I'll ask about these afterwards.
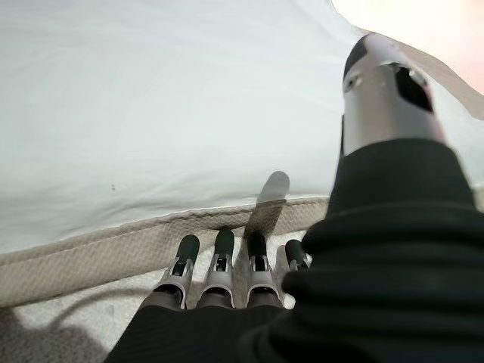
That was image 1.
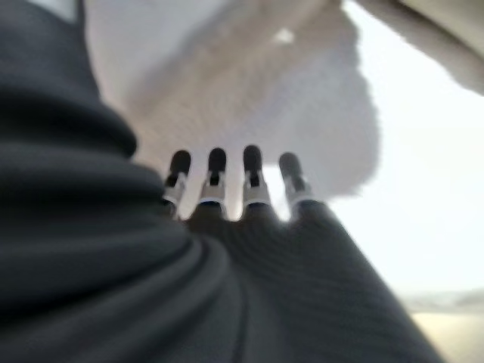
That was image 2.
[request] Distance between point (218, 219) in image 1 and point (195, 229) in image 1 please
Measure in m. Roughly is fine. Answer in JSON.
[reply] {"answer_m": 0.01}
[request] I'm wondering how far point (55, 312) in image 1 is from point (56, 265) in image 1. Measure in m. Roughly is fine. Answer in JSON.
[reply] {"answer_m": 0.02}
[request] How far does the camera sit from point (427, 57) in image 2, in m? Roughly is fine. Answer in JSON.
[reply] {"answer_m": 0.20}
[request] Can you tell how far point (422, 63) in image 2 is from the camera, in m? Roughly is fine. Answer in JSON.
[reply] {"answer_m": 0.20}
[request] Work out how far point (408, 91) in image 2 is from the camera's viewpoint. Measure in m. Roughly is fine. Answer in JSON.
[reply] {"answer_m": 0.20}
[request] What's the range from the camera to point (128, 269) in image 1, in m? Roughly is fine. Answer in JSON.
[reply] {"answer_m": 0.11}
